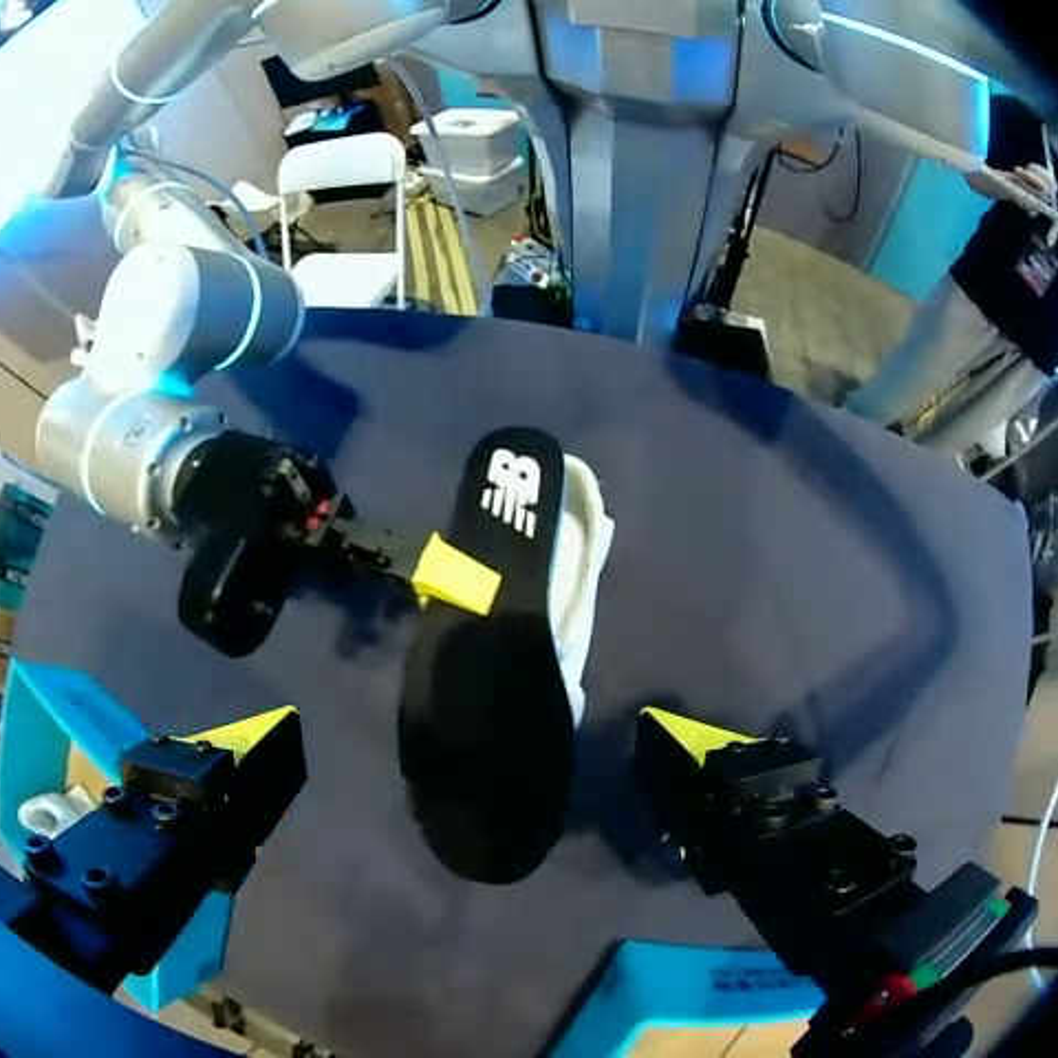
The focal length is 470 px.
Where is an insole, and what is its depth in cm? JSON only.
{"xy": [483, 710], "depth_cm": 20.9}
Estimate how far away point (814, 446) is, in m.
0.433
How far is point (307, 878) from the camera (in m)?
0.375
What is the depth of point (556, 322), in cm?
106.0
